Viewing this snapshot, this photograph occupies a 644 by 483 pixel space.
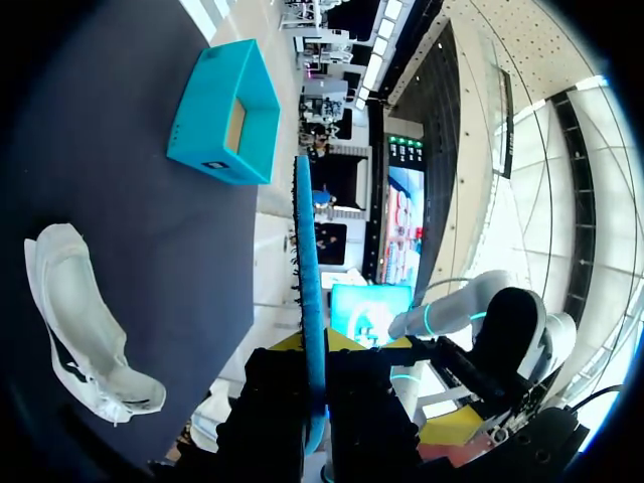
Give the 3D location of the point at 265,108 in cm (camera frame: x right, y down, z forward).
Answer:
(-19.4, -49.1, 62.2)

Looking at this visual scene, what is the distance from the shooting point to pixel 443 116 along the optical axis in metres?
5.043

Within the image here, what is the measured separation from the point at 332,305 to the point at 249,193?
3.370 feet

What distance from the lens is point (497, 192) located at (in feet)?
12.912

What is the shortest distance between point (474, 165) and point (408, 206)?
2.827 meters

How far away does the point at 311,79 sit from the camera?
207.98 inches

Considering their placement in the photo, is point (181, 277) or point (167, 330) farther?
point (181, 277)

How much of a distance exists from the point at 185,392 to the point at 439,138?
771.6 cm

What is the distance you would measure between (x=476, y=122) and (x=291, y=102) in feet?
16.699

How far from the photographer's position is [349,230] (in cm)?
744.5

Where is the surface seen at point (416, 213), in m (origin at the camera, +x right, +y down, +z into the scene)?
(3.297, -1.123, 6.727)

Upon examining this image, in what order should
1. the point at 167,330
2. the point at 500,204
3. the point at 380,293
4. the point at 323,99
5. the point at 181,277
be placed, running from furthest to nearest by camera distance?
the point at 323,99
the point at 500,204
the point at 380,293
the point at 181,277
the point at 167,330

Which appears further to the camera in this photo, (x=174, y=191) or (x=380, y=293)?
(x=380, y=293)

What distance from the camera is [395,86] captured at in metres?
5.972

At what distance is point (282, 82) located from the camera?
3589 millimetres

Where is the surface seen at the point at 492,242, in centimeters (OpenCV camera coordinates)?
(434.0, -11.5, 406.0)

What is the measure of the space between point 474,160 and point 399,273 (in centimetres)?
441.4

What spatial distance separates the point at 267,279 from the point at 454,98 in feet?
24.220

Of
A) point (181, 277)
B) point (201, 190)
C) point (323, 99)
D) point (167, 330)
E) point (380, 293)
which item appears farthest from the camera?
point (323, 99)

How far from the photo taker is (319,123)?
641.2 cm

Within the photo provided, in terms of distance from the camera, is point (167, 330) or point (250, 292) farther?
point (250, 292)

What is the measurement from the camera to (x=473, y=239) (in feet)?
15.204

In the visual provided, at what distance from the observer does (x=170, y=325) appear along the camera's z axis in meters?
0.364
